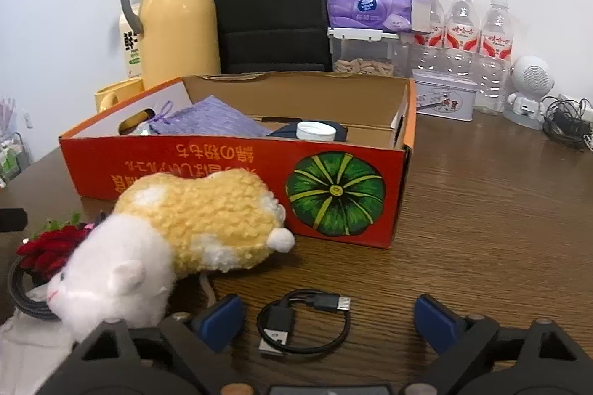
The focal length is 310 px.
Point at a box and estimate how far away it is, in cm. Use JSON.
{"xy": [337, 191], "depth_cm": 17.8}
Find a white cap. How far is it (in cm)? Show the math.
Location: (307, 130)
Opposite edges: (297, 129), (336, 132)
Apparent size = √((336 - 297)² + (132 - 129)²) = 39 px
Real size ≈ 2.9 cm
Distance = focal length × real size / apparent size = 310 × 2.9 / 39 = 23.1 cm
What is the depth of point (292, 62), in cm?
47.4
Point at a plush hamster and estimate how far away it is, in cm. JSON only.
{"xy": [171, 227], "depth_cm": 13.1}
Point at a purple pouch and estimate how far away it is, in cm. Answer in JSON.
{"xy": [361, 9], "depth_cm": 37.2}
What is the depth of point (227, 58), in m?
0.500
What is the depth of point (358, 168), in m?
0.166
